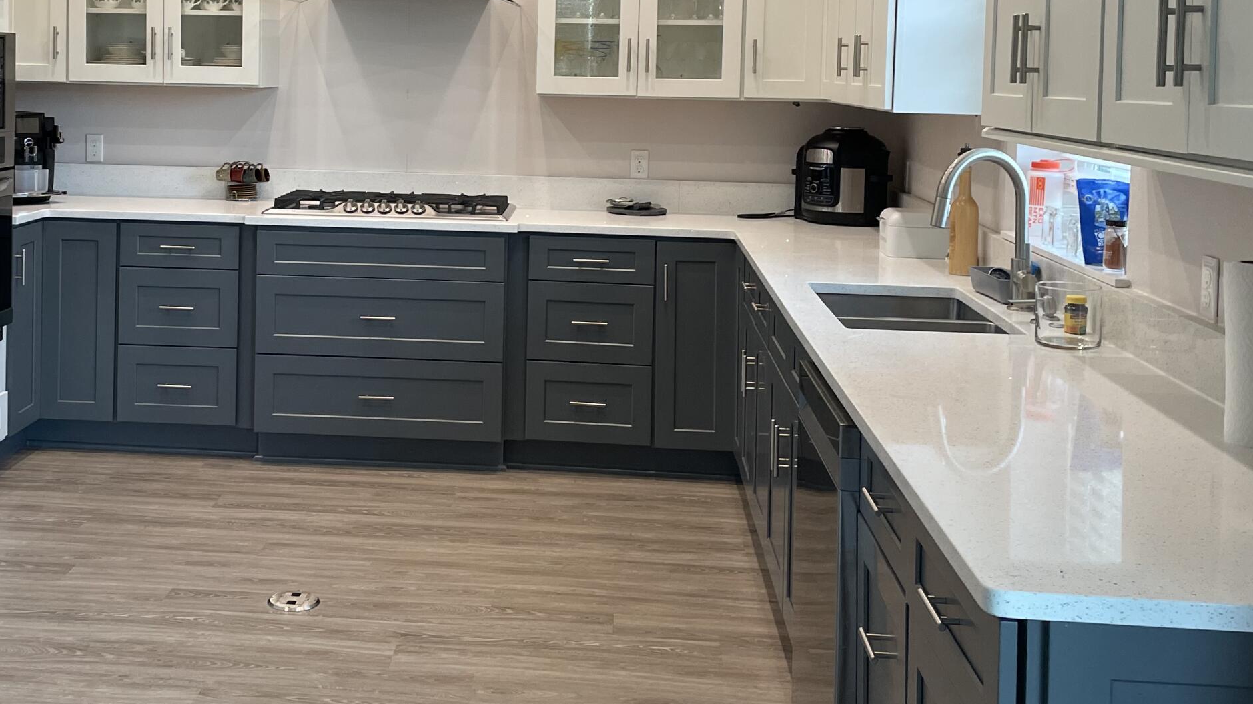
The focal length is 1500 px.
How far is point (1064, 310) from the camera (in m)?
3.12
